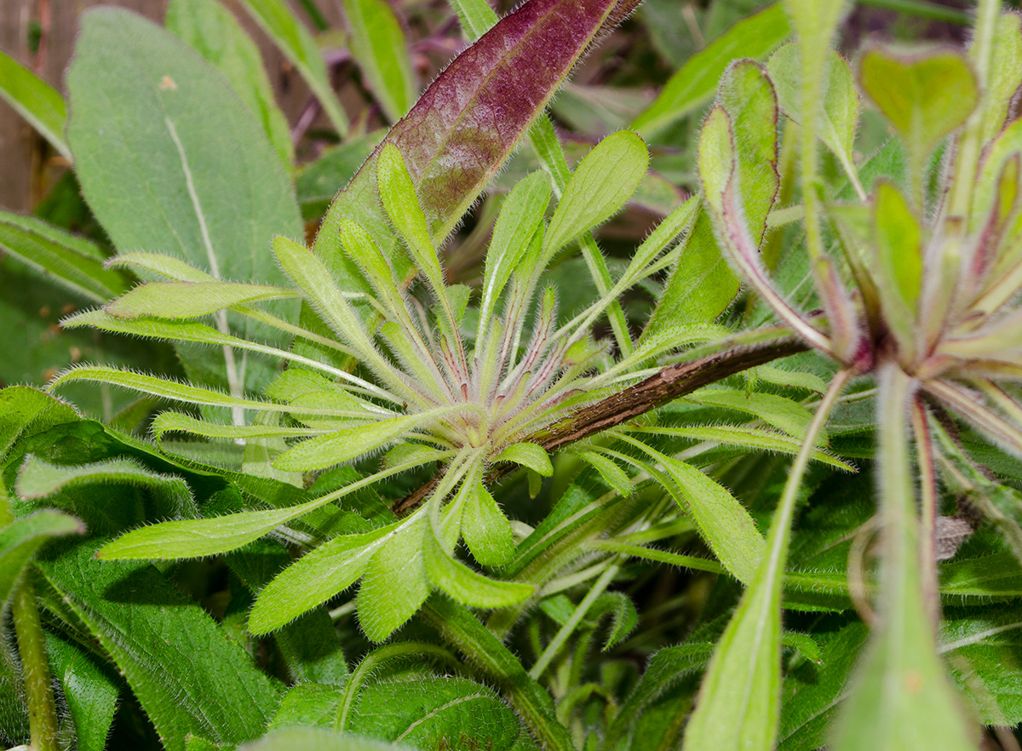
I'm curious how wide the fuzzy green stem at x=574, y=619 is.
2 millimeters
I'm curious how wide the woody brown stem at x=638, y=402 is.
4 millimeters
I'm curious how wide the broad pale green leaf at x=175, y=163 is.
33 millimeters
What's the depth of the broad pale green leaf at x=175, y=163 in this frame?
194 millimeters
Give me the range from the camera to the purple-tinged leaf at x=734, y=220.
125 millimeters
